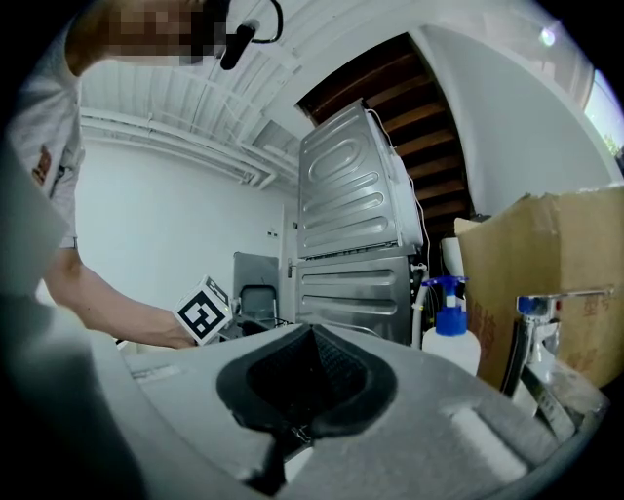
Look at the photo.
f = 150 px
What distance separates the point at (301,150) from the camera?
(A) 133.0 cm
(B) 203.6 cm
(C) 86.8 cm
(C)
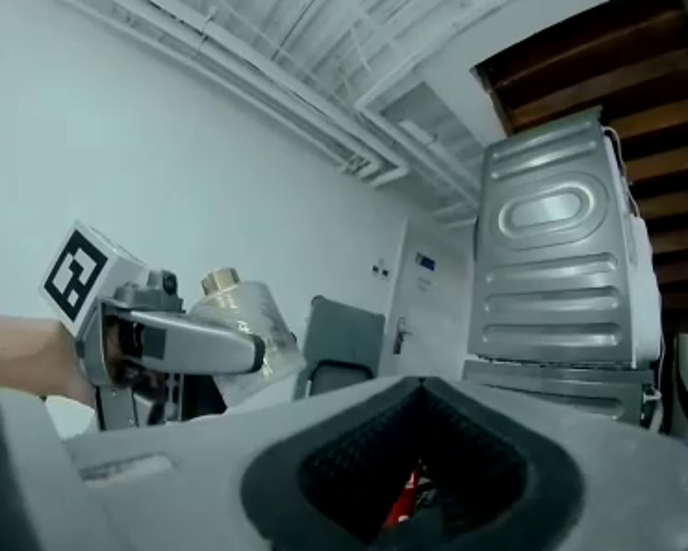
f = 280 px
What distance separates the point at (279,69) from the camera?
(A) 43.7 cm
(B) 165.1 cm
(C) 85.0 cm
(B)
